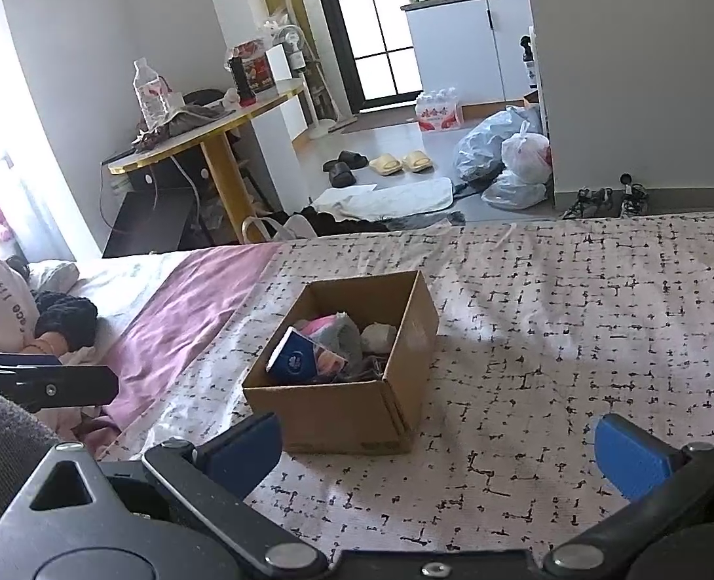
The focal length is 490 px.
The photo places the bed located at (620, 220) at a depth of 680 mm.
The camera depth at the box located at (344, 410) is 446 mm.
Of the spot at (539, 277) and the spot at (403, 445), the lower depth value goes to the spot at (403, 445).
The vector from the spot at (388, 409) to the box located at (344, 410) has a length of 42 mm.
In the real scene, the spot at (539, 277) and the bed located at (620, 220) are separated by 181 mm, point to point.
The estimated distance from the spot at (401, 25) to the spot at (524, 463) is 3275 mm.
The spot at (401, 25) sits 3013 mm from the camera.
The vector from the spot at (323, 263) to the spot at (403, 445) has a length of 469 mm.
